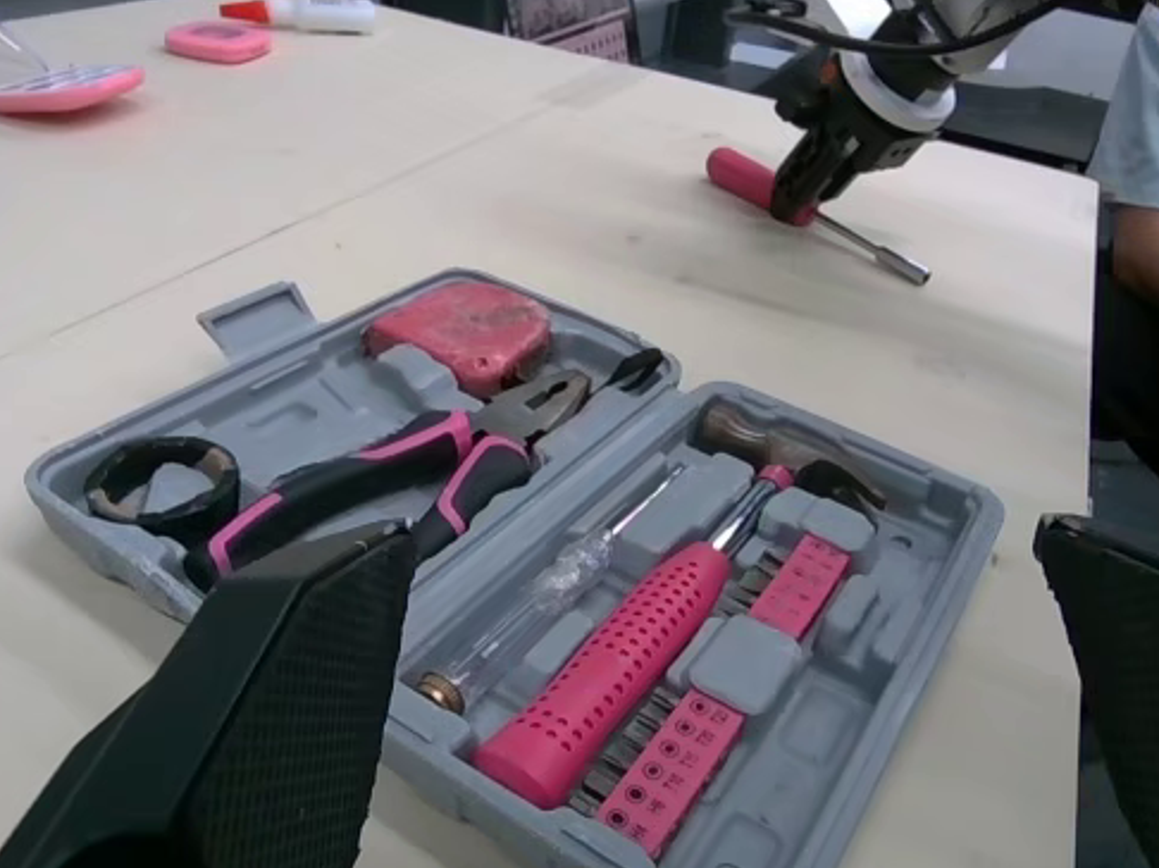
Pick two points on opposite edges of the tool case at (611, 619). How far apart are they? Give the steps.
Actual span ≈ 13.0 cm
Opposite edges: (456, 544), (890, 753)
Apparent span = sqrt((890 - 456)^2 + (753 - 544)^2) = 482 px
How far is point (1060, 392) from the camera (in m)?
0.436
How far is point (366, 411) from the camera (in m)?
0.323
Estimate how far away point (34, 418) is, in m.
0.326
